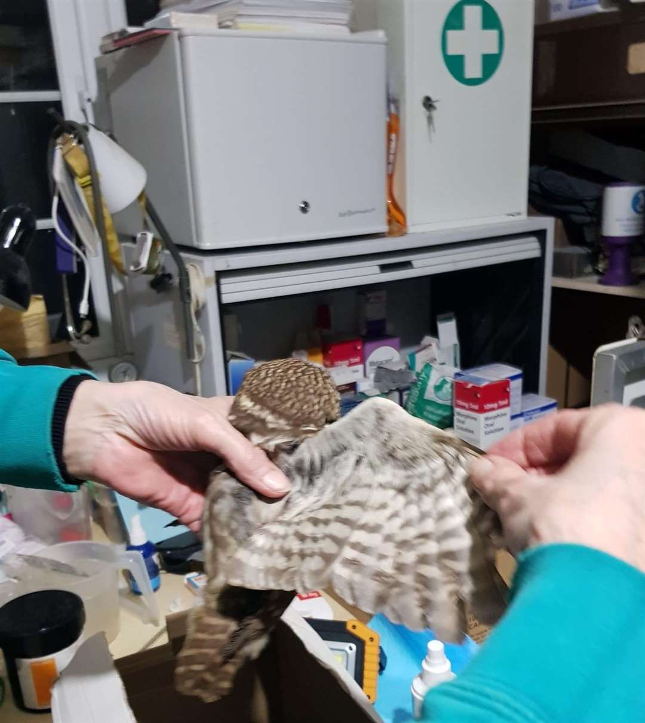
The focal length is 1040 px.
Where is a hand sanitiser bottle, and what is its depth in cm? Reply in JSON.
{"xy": [430, 674], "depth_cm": 79.5}
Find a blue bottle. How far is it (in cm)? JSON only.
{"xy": [146, 552], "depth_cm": 97.9}
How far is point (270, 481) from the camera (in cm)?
74.8
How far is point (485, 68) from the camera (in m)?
1.134
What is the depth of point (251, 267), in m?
1.006
